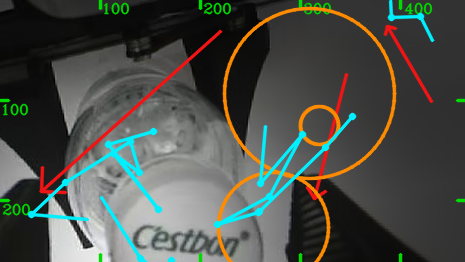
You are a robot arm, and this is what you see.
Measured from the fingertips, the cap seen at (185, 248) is 2.0 cm away.
